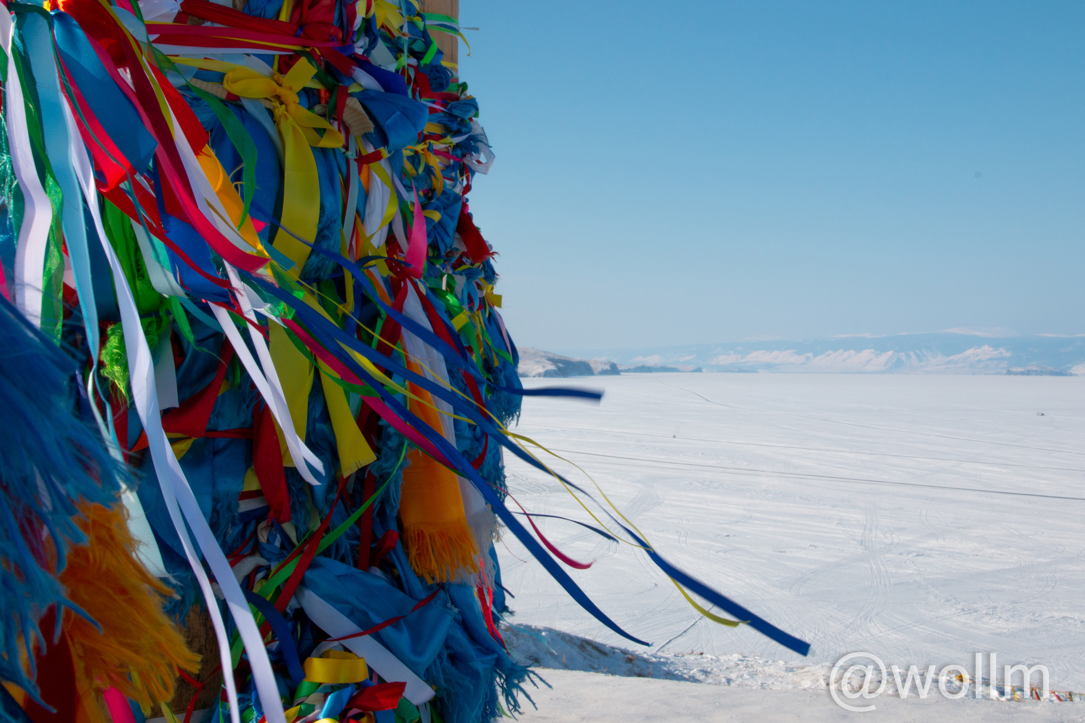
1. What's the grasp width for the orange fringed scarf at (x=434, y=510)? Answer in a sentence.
It measures about 8.3 cm.
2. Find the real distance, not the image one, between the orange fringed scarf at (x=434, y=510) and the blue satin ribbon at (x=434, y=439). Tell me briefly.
Estimated: 23.6 cm.
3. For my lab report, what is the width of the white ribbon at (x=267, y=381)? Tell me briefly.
Around 2.2 cm, I'd say.
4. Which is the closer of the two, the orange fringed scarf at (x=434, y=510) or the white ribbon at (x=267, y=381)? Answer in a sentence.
The white ribbon sits closer.
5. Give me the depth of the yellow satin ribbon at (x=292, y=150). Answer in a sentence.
I'd say 90.3 cm.
